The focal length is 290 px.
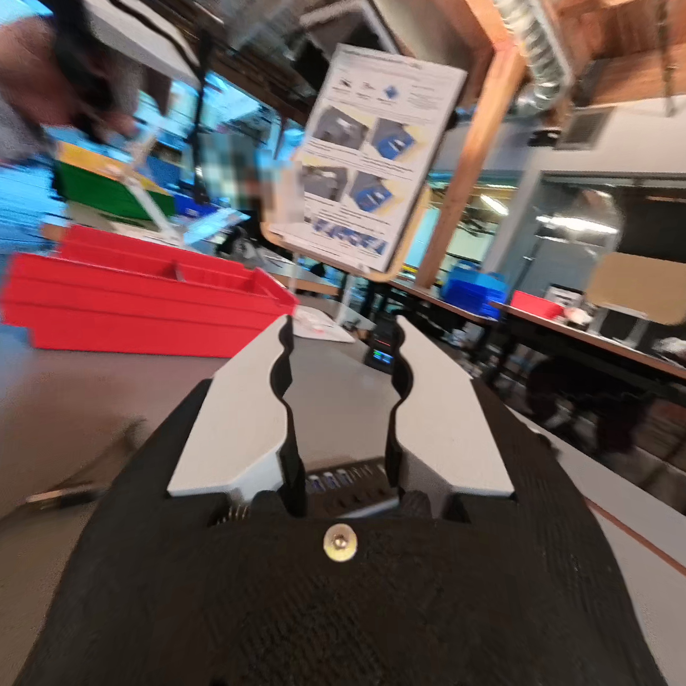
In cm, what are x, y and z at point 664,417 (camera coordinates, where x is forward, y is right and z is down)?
(257.9, 288.0, 67.1)

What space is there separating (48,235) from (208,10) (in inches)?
239.76

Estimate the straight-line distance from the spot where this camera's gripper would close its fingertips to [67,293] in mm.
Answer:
302

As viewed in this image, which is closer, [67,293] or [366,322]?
[67,293]

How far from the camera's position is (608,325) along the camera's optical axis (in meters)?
1.37

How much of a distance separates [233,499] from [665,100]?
4606mm

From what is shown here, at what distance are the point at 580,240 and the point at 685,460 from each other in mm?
2743

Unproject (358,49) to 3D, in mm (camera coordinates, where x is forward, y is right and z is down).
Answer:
(622, 34, -634)

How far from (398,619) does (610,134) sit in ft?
14.99

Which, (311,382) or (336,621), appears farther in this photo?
(311,382)

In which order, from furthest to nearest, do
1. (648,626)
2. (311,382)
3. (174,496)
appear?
1. (311,382)
2. (648,626)
3. (174,496)

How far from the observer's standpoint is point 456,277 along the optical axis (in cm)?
226.1

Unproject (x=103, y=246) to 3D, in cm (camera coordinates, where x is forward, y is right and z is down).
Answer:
(43.5, -36.2, -14.6)

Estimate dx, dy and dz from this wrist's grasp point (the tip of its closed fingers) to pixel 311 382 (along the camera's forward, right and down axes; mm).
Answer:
(270, -47, 72)

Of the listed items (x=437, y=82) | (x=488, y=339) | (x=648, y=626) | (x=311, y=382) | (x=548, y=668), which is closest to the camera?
(x=548, y=668)

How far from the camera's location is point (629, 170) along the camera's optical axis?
2863mm

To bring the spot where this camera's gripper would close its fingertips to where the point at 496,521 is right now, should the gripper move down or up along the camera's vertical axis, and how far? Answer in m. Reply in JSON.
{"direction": "down", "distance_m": 0.049}

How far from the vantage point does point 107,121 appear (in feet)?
0.79

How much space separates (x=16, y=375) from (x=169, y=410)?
0.431ft

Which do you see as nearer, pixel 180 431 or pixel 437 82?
pixel 180 431

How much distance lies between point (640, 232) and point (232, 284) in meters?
1.60

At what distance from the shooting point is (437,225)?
9.716ft

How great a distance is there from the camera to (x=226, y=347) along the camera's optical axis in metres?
0.40

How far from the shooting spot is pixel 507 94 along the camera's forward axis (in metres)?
2.58

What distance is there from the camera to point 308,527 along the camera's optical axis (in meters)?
0.05

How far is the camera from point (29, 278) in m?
0.26

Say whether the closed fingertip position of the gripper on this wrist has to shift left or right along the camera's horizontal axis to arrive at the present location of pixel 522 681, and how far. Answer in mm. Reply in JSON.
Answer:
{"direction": "right", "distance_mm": 23}
